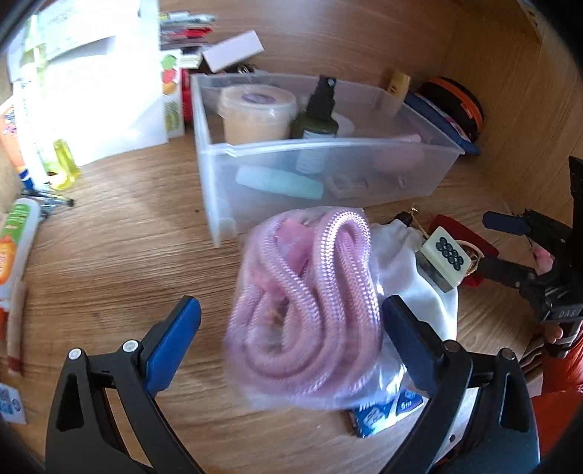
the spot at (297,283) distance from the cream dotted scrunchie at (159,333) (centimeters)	Not in view.
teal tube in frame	Yes.
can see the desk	Yes.
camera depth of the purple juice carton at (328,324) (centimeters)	No purple juice carton visible.
